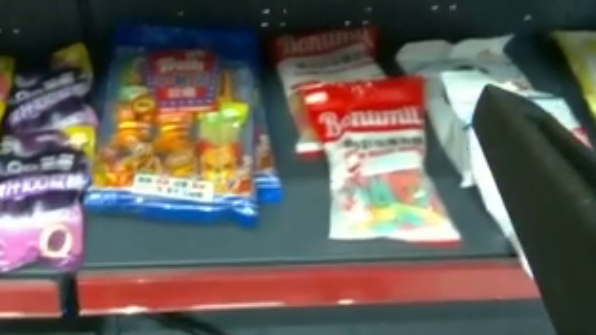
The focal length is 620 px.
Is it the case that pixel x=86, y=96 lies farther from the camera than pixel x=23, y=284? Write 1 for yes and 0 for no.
1
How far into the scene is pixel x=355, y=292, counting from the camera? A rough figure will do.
It's 578 mm away.
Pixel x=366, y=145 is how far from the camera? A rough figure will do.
About 605 mm.
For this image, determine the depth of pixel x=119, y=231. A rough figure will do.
Its depth is about 545 mm.
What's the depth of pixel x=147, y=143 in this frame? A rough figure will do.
Approximately 565 mm.
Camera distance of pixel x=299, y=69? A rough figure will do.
About 660 mm.
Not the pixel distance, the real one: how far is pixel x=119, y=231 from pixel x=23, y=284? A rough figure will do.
Roughly 93 mm in a straight line.
